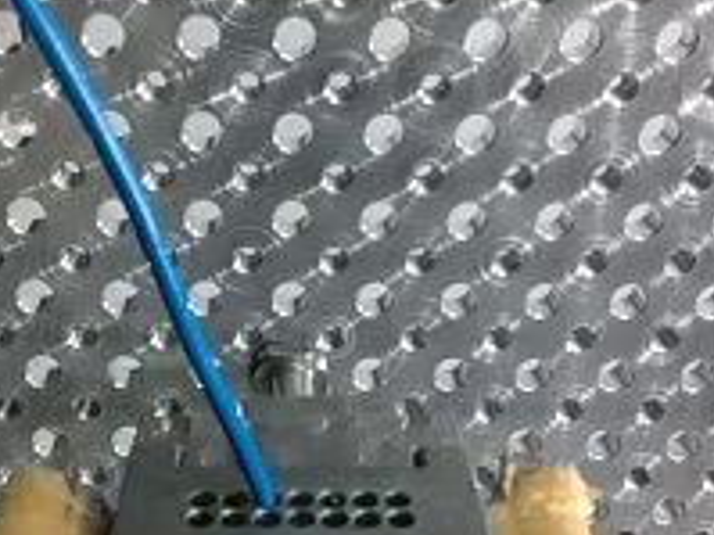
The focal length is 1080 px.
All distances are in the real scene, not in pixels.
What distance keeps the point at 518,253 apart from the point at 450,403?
0.042 m

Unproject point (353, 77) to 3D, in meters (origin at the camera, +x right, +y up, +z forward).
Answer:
(-0.001, 0.041, 0.238)

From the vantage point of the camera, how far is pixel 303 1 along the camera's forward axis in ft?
0.755

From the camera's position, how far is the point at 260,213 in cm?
24.8

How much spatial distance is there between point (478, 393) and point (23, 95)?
0.129 meters

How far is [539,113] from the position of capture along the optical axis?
0.803ft

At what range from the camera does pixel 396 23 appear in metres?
0.234

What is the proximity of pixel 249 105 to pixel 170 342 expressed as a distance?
62 mm

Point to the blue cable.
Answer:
(130, 195)

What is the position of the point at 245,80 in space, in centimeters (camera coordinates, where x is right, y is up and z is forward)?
(-2.4, 4.0, 23.6)

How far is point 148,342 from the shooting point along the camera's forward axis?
259mm

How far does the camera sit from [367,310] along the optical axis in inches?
10.25

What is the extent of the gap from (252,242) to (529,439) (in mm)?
89

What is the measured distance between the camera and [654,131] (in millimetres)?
249

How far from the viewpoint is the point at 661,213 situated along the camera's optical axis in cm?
25.7
